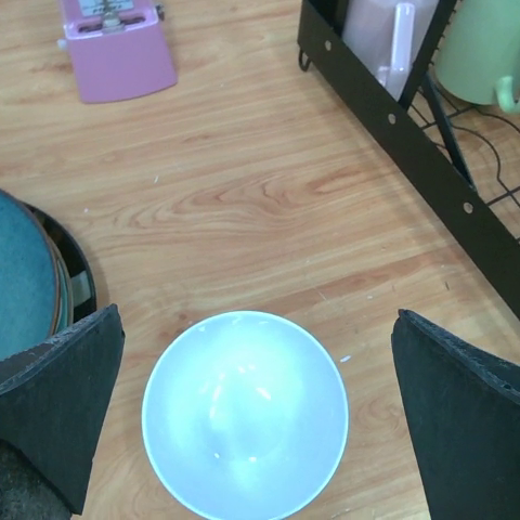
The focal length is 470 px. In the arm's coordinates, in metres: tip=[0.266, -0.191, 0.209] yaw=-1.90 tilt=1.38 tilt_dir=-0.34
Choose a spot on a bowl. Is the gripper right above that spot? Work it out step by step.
Bowl: at (245, 405)
Spot straight below the gripper: (251, 418)
Offset right in the picture ≈ -0.004 m
Offset up in the picture ≈ 0.008 m
Picture right, in the arm's axes = (cos(yaw), sin(yaw)) = (cos(-1.90), sin(-1.90)) = (-0.323, -0.946)
Picture up, in the arm's axes = (-sin(yaw), cos(yaw)) = (0.946, -0.323)
Move = offset right × picture right + offset up × picture up = -0.004 × (-0.323, -0.946) + 0.008 × (0.946, -0.323) = (0.009, 0.001) m
Goal = tip + move = (0.266, -0.191) + (0.009, 0.001) = (0.275, -0.190) m
Distance to move = √(0.009² + 0.001²) = 0.009 m
Lined up (within 0.02 m)? 0.009 < 0.02, so yes
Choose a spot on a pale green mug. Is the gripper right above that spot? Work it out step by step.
Pale green mug: at (491, 56)
Spot straight below the gripper: (251, 418)
Offset right in the picture ≈ 0.195 m
Offset up in the picture ≈ 0.279 m
Picture right, in the arm's axes = (cos(yaw), sin(yaw)) = (cos(-1.90), sin(-1.90)) = (-0.323, -0.946)
Picture up, in the arm's axes = (-sin(yaw), cos(yaw)) = (0.946, -0.323)
Move = offset right × picture right + offset up × picture up = 0.195 × (-0.323, -0.946) + 0.279 × (0.946, -0.323) = (0.201, -0.275) m
Goal = tip + move = (0.266, -0.191) + (0.201, -0.275) = (0.467, -0.466) m
Distance to move = √(0.201² + (-0.275)²) = 0.341 m
Lined up (within 0.02 m)? 0.341 ≥ 0.02, so no
